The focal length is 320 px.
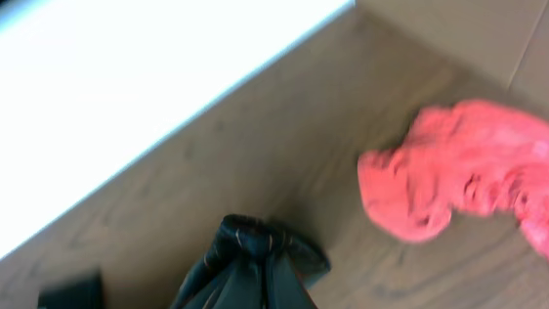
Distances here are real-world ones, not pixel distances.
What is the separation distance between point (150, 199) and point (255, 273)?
0.678m

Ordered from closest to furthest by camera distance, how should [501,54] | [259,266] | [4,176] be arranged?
[259,266], [501,54], [4,176]

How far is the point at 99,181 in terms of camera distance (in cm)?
75.4

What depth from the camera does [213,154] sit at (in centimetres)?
69.9

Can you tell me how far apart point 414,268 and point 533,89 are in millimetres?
337

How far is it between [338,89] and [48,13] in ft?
1.766

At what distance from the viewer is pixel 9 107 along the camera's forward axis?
1.762 feet

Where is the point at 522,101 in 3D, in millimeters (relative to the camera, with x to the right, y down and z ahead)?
(409, -88, 537)

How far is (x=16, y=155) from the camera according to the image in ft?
1.981

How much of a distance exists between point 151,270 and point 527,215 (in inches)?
24.79

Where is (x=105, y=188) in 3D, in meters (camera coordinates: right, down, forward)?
(-0.414, 0.082, 0.753)

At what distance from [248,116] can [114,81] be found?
28.5 cm

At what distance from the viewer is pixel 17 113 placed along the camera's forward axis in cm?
55.1

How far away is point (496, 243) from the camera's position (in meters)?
0.466

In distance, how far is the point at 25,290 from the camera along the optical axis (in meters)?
0.680

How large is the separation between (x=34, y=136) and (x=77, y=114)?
90 millimetres

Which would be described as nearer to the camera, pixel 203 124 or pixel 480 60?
pixel 480 60

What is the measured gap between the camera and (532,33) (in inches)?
17.77

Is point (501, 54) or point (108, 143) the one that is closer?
point (501, 54)

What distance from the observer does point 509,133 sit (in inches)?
19.15

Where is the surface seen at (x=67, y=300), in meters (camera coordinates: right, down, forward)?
(-0.424, 0.300, 0.629)

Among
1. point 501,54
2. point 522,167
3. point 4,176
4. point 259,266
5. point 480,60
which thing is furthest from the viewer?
point 4,176

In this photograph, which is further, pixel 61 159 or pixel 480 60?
pixel 61 159
